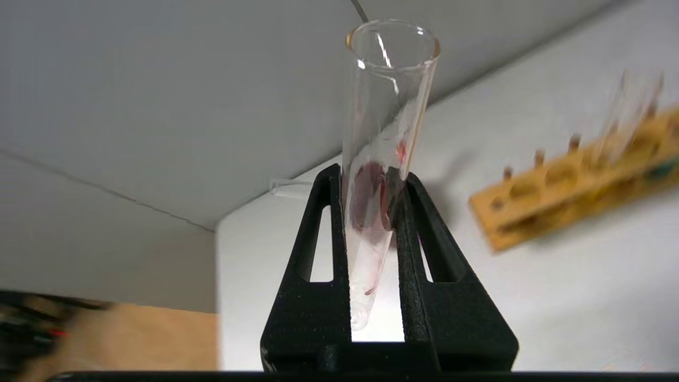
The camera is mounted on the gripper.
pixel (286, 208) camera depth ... 21 inches
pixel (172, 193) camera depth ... 21 inches
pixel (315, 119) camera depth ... 18 inches
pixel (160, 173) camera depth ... 19 inches
